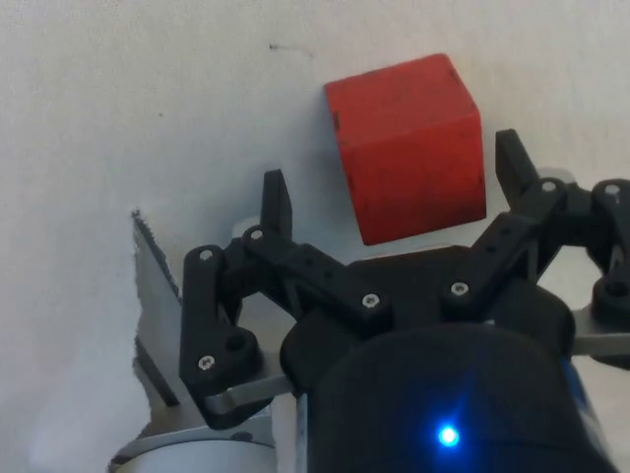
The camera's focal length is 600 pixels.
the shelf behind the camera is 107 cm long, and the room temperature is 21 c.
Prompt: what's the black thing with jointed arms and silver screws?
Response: it's a robot gripper with two fingers.

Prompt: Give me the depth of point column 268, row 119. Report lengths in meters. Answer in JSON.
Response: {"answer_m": 0.251}

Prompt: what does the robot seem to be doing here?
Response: it seems to be lining up its open fingers to grab a red block.

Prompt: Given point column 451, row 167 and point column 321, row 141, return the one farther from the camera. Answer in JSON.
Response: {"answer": "point column 321, row 141"}

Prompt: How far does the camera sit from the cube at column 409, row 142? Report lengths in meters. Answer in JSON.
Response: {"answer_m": 0.205}

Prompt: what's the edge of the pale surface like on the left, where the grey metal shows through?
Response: rough and torn-looking

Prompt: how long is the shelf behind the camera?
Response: 107 cm

